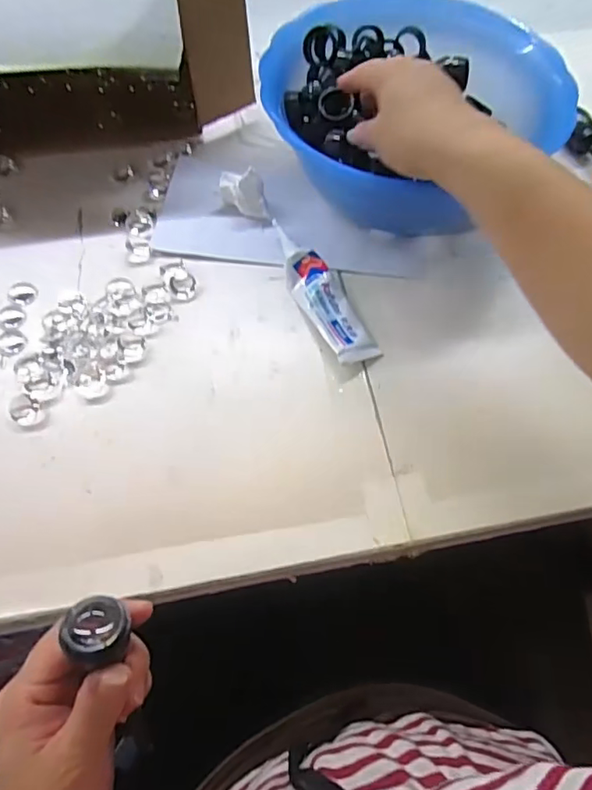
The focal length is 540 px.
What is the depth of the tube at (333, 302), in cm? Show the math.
Edges: (274, 220), (355, 364)
Real size ≈ 13.3 cm
Apparent size = √((355 − 274)² + (364 − 220)²) = 165 px
Distance = focal length × real size ÷ apparent size = 540 × 13.3 ÷ 165 = 43.5 cm
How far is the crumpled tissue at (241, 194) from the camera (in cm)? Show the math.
Edges: (250, 167), (250, 219)
Real size ≈ 4.5 cm
Apparent size = 219 − 167 = 52 px
Distance = focal length × real size ÷ apparent size = 540 × 4.5 ÷ 52 = 46.7 cm
